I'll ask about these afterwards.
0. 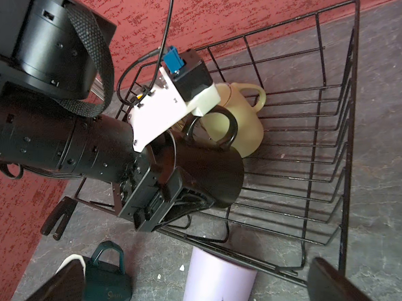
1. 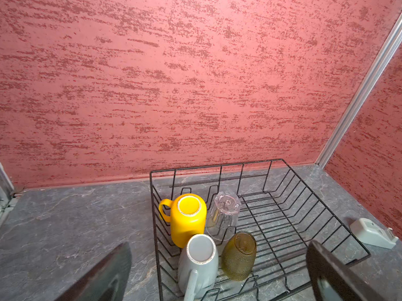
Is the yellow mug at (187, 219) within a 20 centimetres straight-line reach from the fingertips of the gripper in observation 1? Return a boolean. False
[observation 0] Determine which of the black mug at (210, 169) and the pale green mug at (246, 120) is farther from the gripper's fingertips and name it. The pale green mug
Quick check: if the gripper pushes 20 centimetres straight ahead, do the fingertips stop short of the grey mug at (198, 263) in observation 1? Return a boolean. False
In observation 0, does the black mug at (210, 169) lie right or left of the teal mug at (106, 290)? Right
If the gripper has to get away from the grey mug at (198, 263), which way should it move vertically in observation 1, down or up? Up
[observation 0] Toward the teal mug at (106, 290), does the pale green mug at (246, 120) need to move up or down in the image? Down
